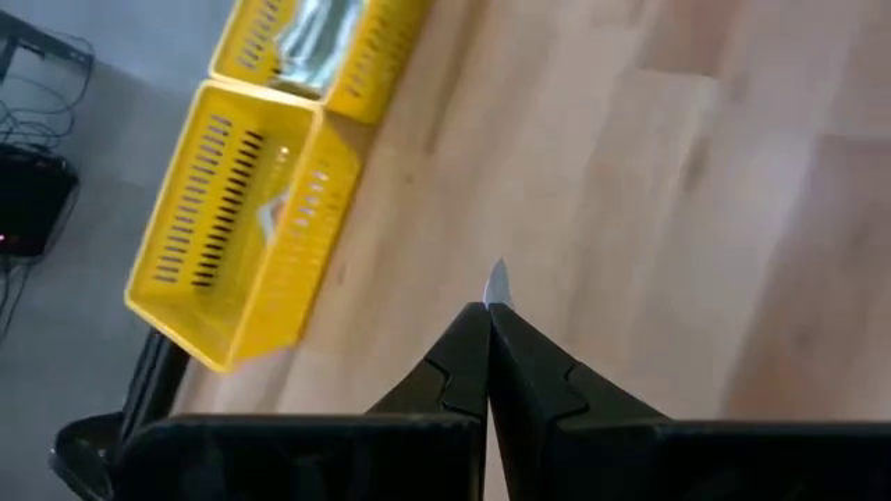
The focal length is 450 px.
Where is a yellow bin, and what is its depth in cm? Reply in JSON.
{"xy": [227, 273], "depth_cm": 31.9}
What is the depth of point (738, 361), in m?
0.183
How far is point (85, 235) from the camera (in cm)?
192.4
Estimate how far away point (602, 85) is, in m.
0.230
